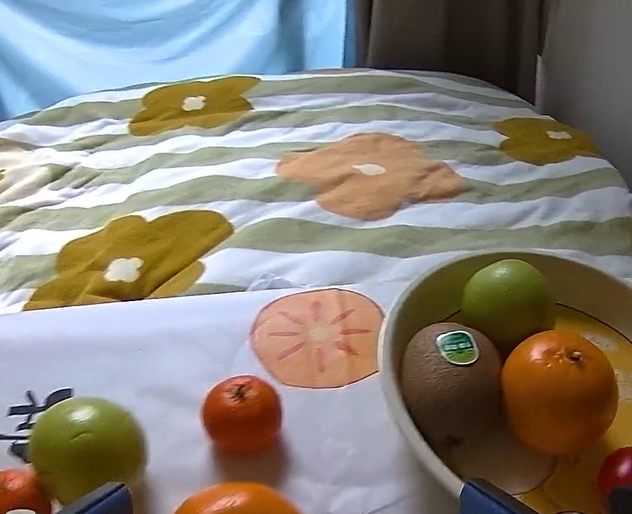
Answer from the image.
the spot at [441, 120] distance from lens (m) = 1.021
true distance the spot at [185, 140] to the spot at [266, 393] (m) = 0.814
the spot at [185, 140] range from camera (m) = 0.973
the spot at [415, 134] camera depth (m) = 0.964
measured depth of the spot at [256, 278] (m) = 0.620
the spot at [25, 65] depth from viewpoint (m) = 1.346
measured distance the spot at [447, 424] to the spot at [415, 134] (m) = 0.810
